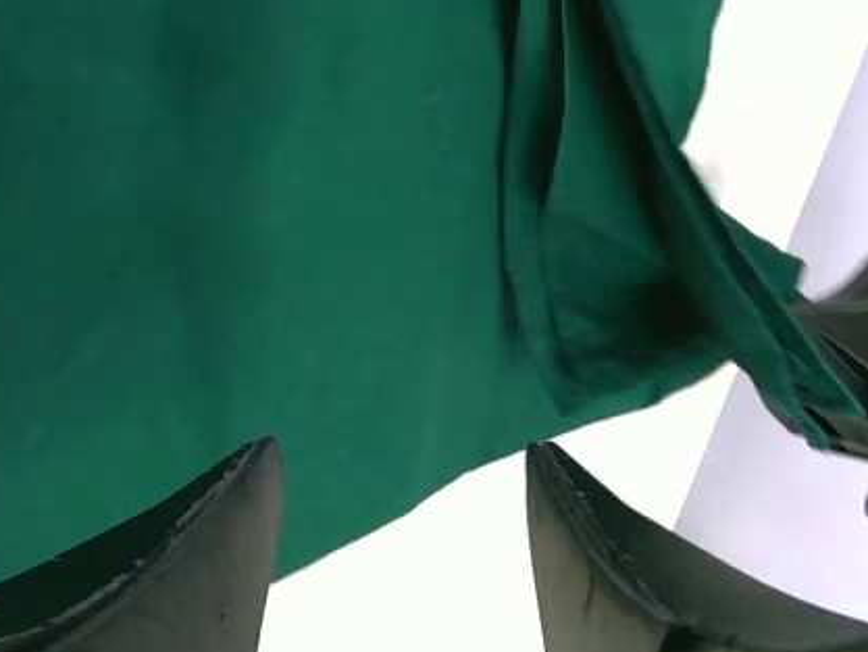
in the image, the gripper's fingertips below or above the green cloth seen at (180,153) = Below.
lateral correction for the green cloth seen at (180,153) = Left.
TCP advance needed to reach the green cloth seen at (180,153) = 9.2 centimeters.
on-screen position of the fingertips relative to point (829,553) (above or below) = Above.
